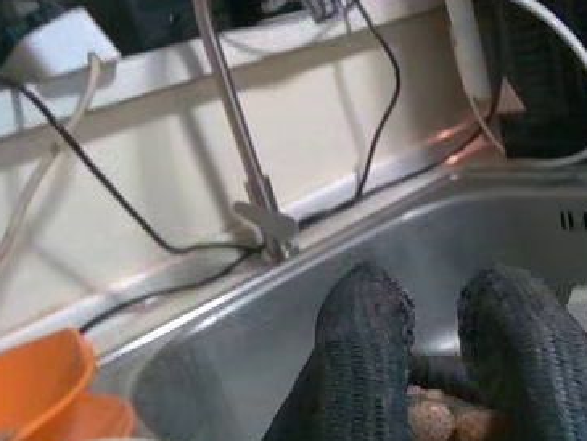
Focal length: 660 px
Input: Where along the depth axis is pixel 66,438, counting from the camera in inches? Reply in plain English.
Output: It's 16.3 in away.
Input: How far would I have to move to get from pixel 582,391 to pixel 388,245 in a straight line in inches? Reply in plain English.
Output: They're about 26.8 in apart.
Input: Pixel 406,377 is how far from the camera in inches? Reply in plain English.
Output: Depth: 3.0 in.
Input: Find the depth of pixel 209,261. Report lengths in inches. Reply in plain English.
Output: Somewhere near 28.8 in.
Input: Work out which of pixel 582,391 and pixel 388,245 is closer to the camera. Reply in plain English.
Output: The nearer one is pixel 582,391.
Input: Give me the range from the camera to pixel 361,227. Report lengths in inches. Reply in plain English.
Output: About 29.3 in from the camera.
